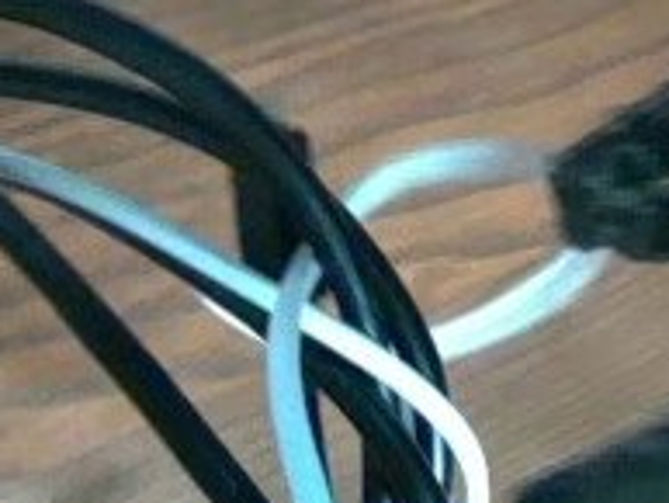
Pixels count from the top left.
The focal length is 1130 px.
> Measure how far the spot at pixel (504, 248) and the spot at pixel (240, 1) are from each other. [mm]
108 millimetres.
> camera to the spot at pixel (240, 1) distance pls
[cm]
33.9 centimetres.
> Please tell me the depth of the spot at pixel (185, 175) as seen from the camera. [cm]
32.4 centimetres.
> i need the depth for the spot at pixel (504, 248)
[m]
0.352 metres.
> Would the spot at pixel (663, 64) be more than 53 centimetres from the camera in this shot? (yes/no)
No.
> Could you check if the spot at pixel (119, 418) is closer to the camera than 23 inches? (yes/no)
Yes.
